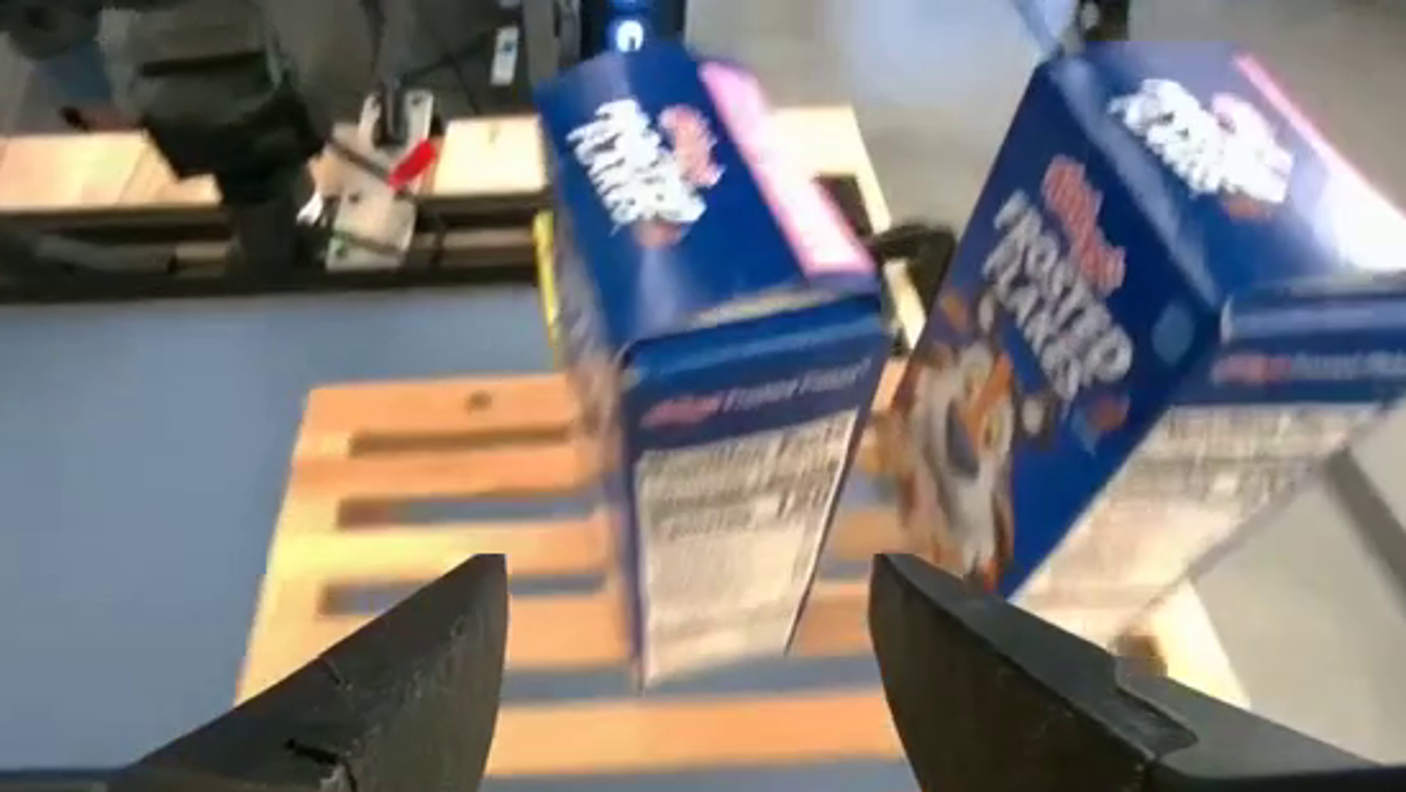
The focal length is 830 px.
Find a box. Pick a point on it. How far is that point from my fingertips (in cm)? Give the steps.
Where the fingertips would meet: at (708, 600), depth ~ 10.9 cm
Box: at (1189, 311), depth ~ 12.2 cm
Ahead = object depth - fingertip depth = 12.2 - 10.9 = 1.3 cm
Right of the fingertips ~ 7.2 cm
Down from the fingertips ~ -4.0 cm
Total distance = sqrt(ahead**2 + right**2 + down**2) = sqrt(1.3**2 + 7.2**2 + (-4.0)**2) = 8.3 cm
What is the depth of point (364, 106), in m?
0.616
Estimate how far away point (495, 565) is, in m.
0.101
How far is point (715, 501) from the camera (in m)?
0.141
